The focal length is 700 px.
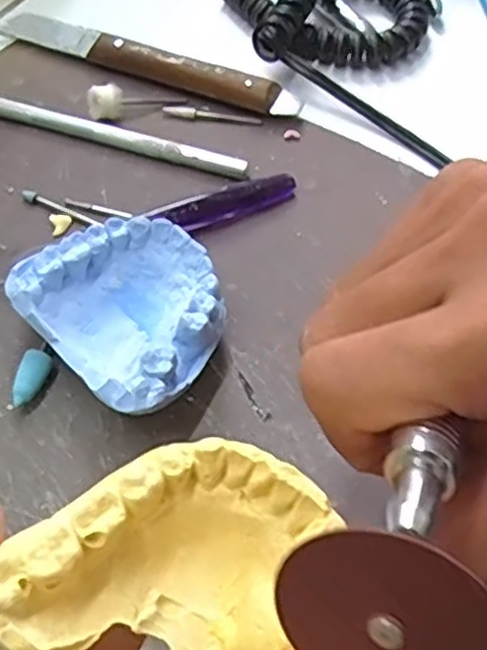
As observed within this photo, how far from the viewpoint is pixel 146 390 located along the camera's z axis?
0.209 metres

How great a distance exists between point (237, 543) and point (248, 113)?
0.682ft

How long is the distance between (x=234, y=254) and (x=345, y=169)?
0.218 feet

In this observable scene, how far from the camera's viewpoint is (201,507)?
0.143m

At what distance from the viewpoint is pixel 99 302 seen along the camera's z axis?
0.238 metres

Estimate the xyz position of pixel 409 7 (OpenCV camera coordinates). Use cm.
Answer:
(8.2, -15.6, 33.8)

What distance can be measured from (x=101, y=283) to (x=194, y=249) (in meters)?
0.035

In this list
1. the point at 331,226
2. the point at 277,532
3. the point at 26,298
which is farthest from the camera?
the point at 331,226

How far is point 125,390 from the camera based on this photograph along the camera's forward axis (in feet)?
0.682

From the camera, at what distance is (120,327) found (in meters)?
0.235

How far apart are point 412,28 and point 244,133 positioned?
102 mm

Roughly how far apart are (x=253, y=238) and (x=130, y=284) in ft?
0.187

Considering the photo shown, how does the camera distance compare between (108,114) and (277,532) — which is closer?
(277,532)

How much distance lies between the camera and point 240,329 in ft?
0.820

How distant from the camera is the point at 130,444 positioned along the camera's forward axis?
0.745ft

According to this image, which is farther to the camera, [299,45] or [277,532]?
[299,45]

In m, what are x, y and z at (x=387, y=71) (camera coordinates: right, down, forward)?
(0.069, -0.122, 0.332)

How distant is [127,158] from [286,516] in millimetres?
191

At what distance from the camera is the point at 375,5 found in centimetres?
35.6

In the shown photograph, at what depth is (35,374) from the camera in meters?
0.227

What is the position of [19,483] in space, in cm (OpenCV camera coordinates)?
(-6.9, 4.8, 21.7)

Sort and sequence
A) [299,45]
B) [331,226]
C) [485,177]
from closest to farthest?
1. [485,177]
2. [331,226]
3. [299,45]

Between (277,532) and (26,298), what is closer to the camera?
(277,532)
